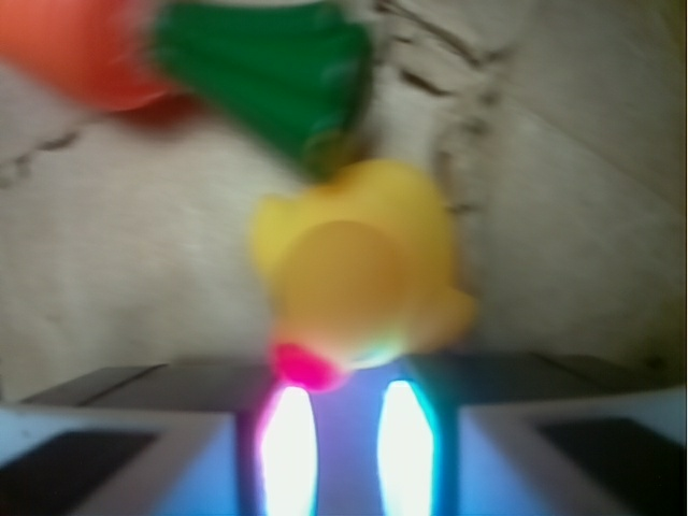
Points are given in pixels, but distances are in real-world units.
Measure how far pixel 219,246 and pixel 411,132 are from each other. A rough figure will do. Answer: approximately 4 cm
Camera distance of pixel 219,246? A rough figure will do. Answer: approximately 7 cm
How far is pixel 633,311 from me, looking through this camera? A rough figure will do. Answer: approximately 6 cm
